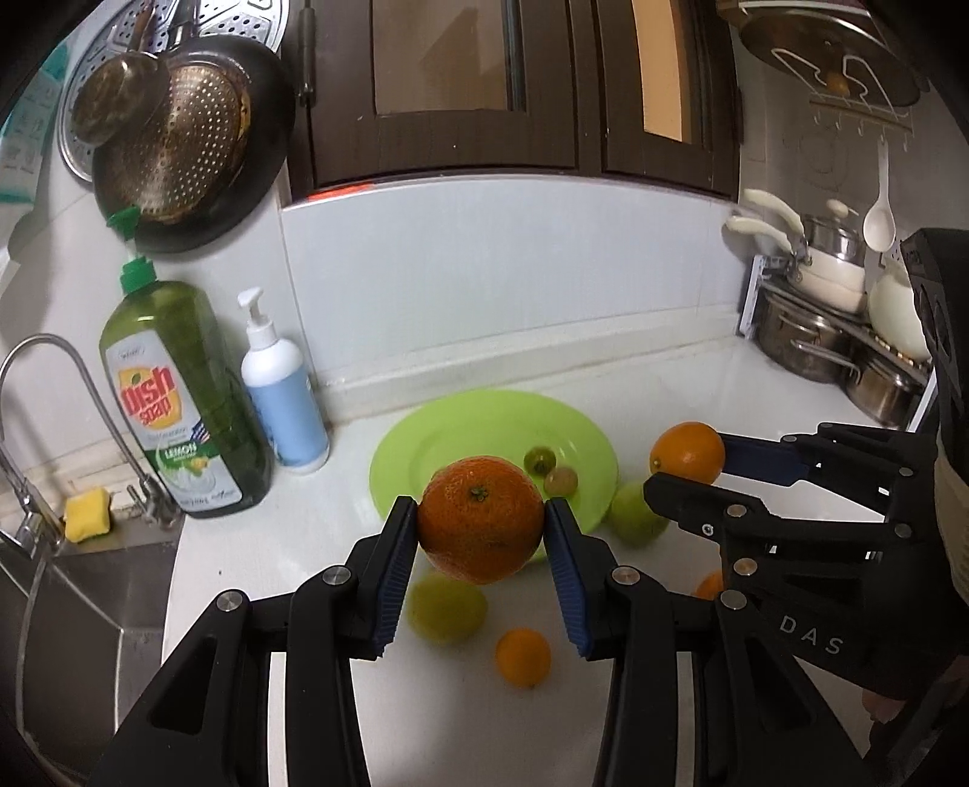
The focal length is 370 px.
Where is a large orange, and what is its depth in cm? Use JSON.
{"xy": [480, 519], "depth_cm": 9.9}
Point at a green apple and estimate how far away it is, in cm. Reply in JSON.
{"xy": [636, 515], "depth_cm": 24.4}
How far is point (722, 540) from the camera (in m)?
0.099
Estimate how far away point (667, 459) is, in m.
0.139
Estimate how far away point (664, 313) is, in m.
0.516
